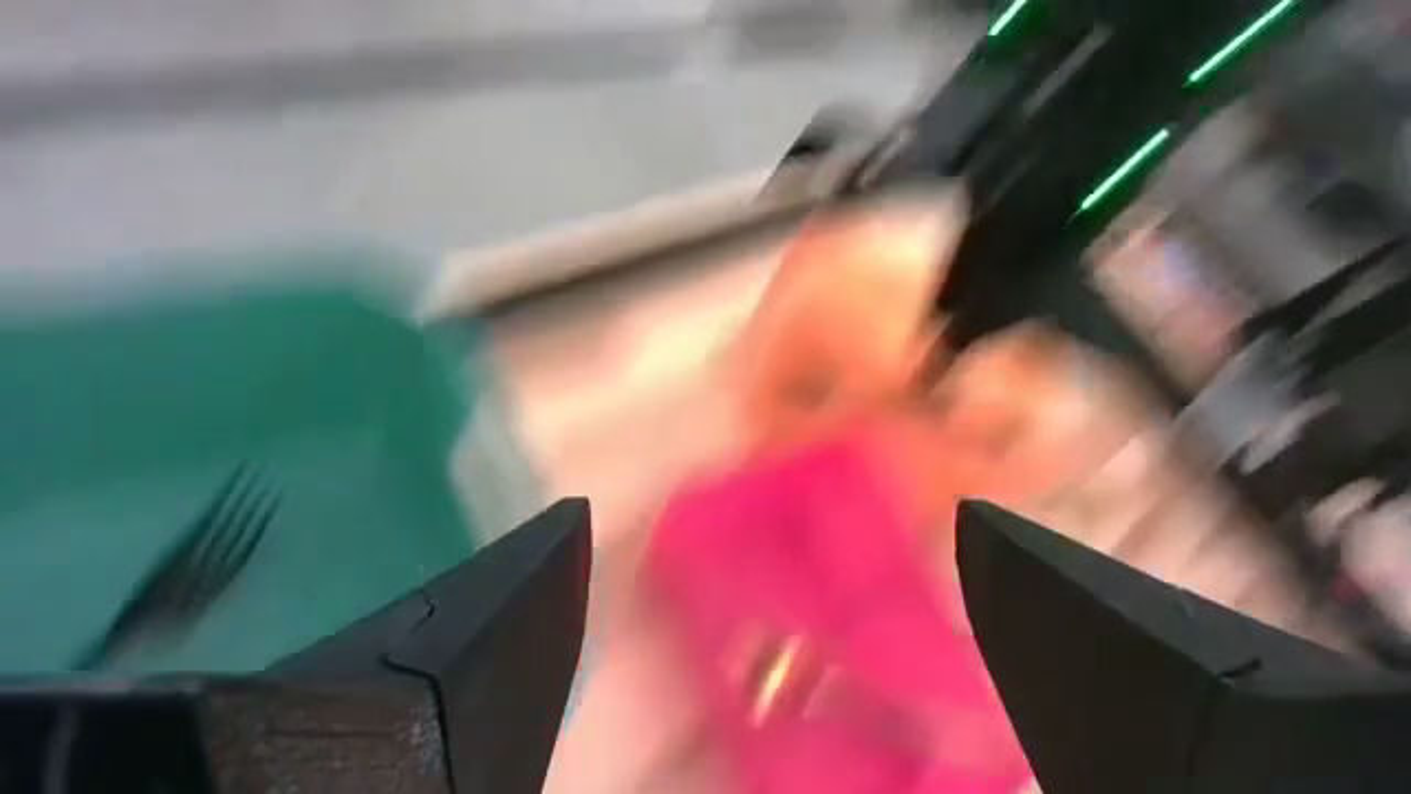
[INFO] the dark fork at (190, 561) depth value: 28.1 cm
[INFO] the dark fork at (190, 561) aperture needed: 2.7 cm
